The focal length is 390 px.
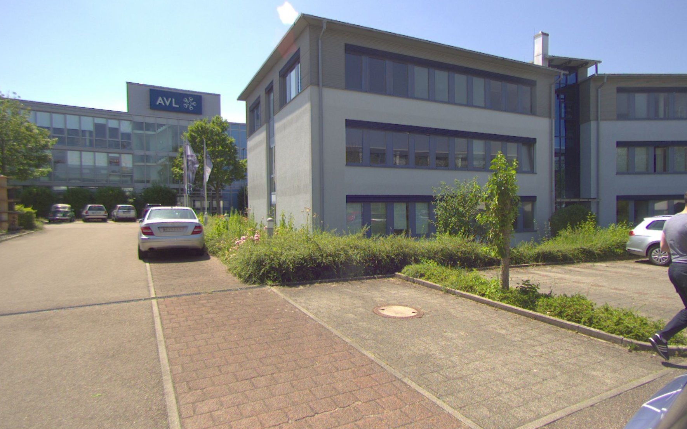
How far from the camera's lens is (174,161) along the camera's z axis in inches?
1561

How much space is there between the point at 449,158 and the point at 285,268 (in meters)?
14.2

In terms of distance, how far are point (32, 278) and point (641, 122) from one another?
29.6 m

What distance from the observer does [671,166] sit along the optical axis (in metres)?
23.6

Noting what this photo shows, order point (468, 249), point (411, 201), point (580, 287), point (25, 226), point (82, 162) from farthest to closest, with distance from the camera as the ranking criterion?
point (82, 162) → point (25, 226) → point (411, 201) → point (468, 249) → point (580, 287)

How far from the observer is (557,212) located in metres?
20.8

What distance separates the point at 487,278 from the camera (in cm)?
831

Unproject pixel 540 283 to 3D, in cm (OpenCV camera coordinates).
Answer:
(403, 137, 787)

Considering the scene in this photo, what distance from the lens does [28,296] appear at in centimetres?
628

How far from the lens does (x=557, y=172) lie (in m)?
22.6

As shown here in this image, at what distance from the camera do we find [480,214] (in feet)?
20.6

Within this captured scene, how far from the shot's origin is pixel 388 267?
8.77m

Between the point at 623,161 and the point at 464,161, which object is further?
the point at 623,161

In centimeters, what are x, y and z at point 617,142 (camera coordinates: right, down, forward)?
(1661, -418, 2326)

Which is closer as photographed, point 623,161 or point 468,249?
point 468,249

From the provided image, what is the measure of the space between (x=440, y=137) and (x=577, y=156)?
11446mm

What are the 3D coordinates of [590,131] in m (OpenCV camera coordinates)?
(15.20, -4.89, 23.55)

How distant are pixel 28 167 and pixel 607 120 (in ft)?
143

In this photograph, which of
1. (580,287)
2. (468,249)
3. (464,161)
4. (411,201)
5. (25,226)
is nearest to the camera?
(580,287)

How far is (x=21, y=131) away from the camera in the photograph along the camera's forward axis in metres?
29.4

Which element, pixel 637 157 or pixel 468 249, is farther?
pixel 637 157

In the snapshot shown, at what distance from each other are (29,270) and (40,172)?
31294mm

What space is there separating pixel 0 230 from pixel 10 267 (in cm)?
1251
